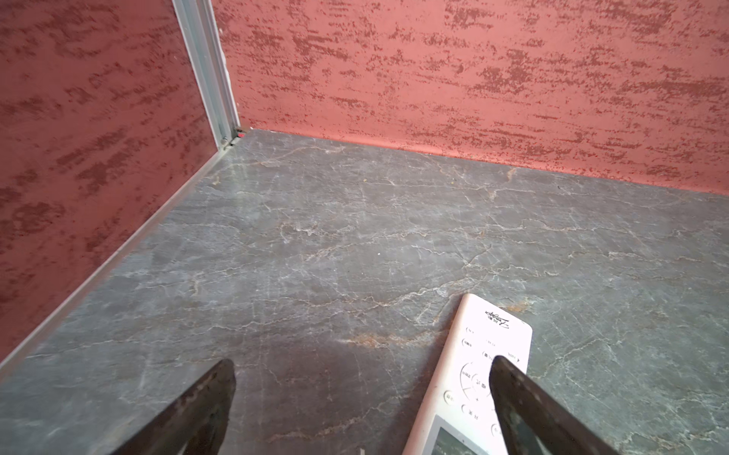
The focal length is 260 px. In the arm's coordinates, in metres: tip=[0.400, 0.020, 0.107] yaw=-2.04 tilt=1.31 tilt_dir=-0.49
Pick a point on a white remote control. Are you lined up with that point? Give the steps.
White remote control: pixel (456, 422)
Spot straight below the gripper: (347, 439)
Offset right in the image ≈ 0.064 m
Offset up in the image ≈ 0.003 m
Image right, in the arm's axes = (cos(yaw), sin(yaw)) = (cos(-2.04), sin(-2.04)) = (-0.452, -0.892)
Image up, in the arm's axes = (-sin(yaw), cos(yaw)) = (0.892, -0.452)
Move = offset right × image right + offset up × image up = 0.064 × (-0.452, -0.892) + 0.003 × (0.892, -0.452) = (-0.026, -0.058) m
Goal = tip + move = (0.400, 0.020) + (-0.026, -0.058) = (0.374, -0.038) m
Distance to move = √((-0.026)² + (-0.058)²) = 0.064 m
Lined up (within 0.02 m)? 0.064 ≥ 0.02, so no
